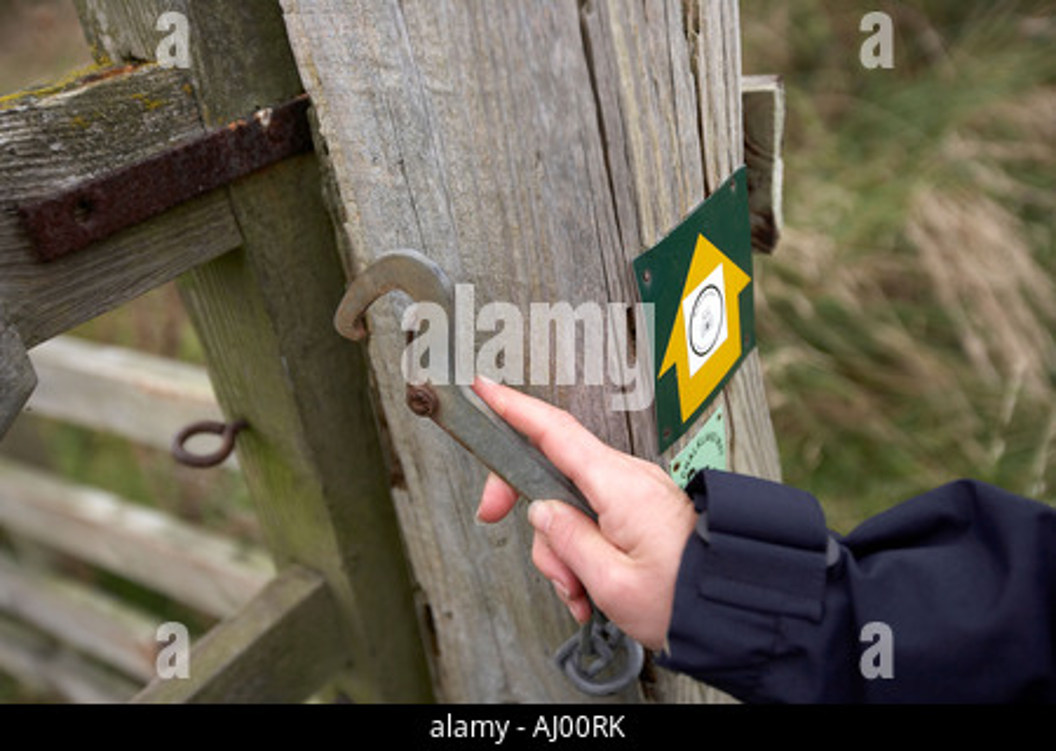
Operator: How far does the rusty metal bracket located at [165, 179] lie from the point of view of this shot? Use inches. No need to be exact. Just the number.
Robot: 25
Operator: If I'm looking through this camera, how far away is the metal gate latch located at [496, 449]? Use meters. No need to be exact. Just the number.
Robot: 0.62
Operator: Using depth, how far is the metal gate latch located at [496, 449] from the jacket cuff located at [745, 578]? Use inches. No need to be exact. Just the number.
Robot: 5
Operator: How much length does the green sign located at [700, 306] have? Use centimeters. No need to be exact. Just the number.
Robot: 16
